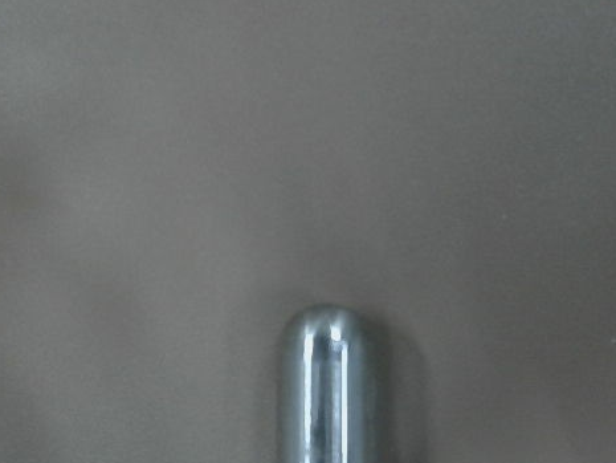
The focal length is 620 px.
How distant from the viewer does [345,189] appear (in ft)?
0.55

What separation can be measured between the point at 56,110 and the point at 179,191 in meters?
0.04

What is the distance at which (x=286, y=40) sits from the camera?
172 millimetres

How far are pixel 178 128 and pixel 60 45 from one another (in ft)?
0.14

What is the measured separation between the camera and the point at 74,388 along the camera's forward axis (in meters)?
0.17

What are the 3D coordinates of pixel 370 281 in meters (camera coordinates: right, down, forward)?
(0.017, 0.013, 0.165)

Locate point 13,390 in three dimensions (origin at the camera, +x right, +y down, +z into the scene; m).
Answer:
(-0.083, 0.045, 0.171)

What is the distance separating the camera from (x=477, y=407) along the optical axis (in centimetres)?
16.1

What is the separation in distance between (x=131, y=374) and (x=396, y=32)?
0.390 feet

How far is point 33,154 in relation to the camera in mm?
175

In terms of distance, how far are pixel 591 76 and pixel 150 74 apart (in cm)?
11.9

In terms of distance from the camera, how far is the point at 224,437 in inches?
6.50

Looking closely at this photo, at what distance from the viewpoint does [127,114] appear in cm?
17.4

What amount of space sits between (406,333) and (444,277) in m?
0.02

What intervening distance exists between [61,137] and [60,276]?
0.131 ft

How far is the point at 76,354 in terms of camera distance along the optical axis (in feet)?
0.56

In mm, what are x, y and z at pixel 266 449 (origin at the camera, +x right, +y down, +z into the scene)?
(-11, 58, 164)

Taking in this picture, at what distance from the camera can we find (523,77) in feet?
0.55
